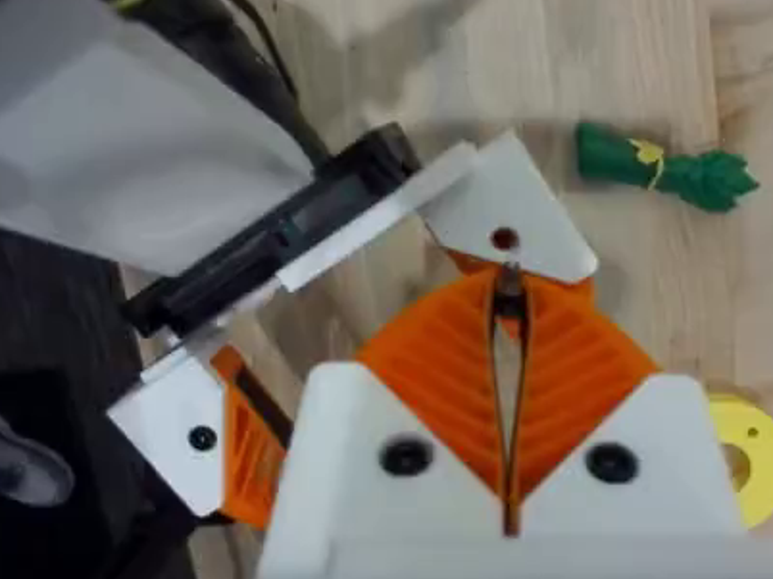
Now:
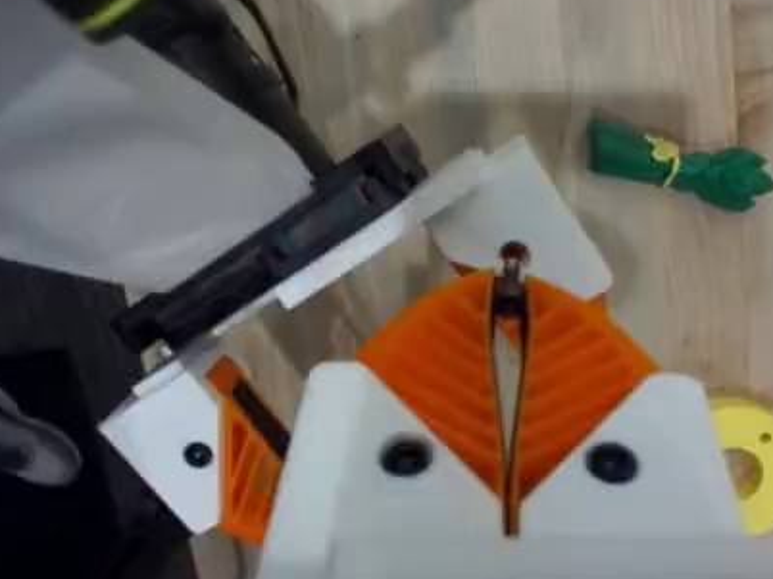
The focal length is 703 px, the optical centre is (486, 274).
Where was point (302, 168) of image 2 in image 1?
[303, 157]
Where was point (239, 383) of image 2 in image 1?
[242, 371]
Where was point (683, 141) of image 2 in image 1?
[667, 145]
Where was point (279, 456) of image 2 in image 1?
[282, 449]
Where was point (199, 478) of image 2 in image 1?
[203, 461]
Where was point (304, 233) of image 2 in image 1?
[306, 220]
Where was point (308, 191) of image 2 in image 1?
[309, 179]
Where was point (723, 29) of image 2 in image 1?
[703, 38]
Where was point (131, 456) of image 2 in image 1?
[137, 441]
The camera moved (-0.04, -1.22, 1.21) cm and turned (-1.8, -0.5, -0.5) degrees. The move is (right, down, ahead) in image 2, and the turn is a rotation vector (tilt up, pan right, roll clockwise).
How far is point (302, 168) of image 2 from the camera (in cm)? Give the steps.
In image 1: (303, 157)
Lens distortion: small
With the camera's turn undone = (303, 157) rotated by (1.8, 0.5, 0.5) degrees = (310, 133)
Disparity in y = 133 - 168 = -35 px
Pixels from centre = 133 - 274 = -141 px
Depth = (focal length * move down - pixels from centre * move ahead) / disparity = (703 * (-1.22) - (-141) * 1.21) / (-35) = (-857.66 - (-170.61)) / (-35) = -687.05 / (-35) = 19.6 cm
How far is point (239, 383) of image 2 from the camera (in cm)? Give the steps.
In image 1: (242, 371)
Lens distortion: small
With the camera's turn undone = (242, 371) rotated by (1.8, 0.5, 0.5) degrees = (249, 346)
Disparity in y = 346 - 383 = -37 px
Pixels from centre = 346 - 274 = 72 px
Depth = (focal length * move down - pixels from centre * move ahead) / disparity = (703 * (-1.22) - 72 * 1.21) / (-37) = (-857.66 - 87.12) / (-37) = -944.78 / (-37) = 25.5 cm
